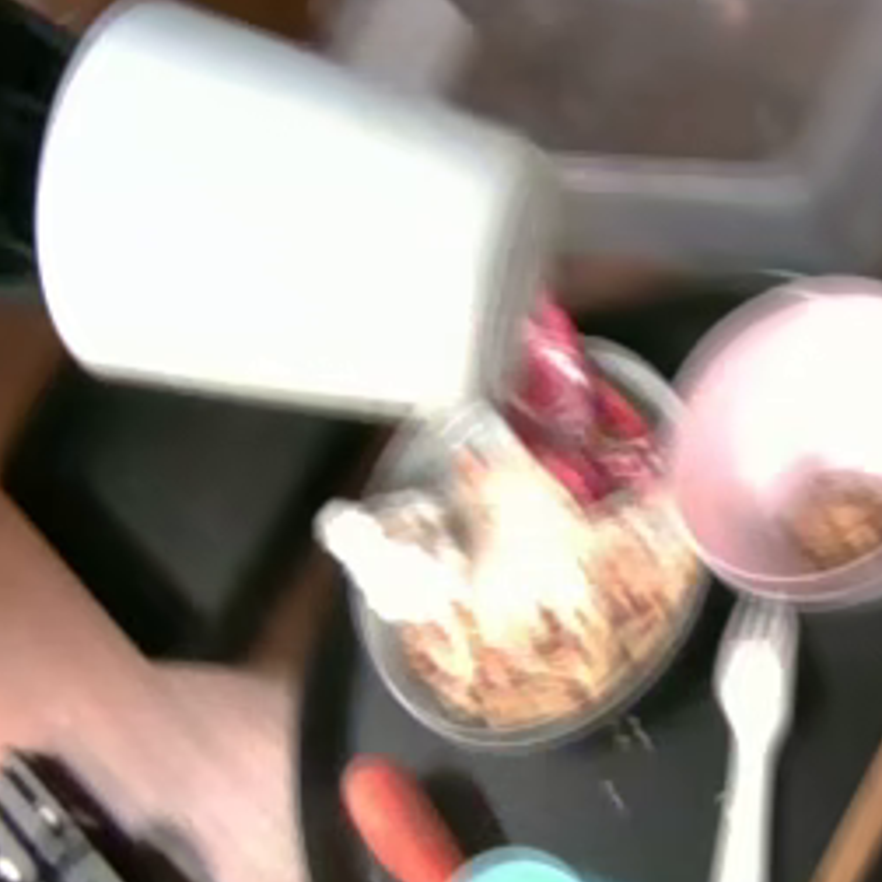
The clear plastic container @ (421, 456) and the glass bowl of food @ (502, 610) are 4.0 in apart.
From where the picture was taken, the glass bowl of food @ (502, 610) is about 20.0 in away.
